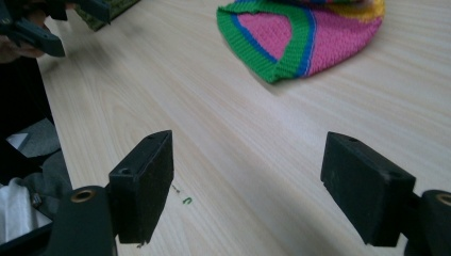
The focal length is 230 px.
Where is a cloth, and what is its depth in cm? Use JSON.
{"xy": [303, 36], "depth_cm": 20.0}
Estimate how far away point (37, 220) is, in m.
0.29
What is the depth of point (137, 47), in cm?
30.6
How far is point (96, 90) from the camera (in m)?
0.28
